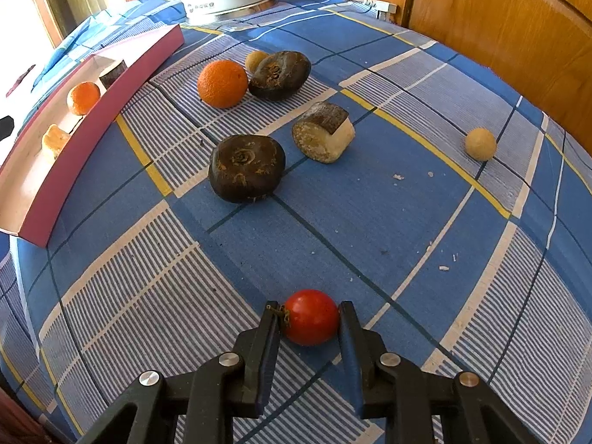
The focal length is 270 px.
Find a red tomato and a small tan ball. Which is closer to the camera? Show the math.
Red tomato: pixel (310, 323), depth ≈ 10.7 cm
Small tan ball: pixel (481, 143), depth ≈ 15.5 cm
Depths: 10.7 < 15.5
Answer: red tomato
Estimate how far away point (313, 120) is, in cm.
13.7
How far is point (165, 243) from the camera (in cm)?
13.6
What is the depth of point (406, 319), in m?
0.12
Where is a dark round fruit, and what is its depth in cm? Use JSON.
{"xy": [248, 165], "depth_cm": 13.2}
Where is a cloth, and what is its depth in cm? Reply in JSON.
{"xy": [512, 268], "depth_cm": 13.3}
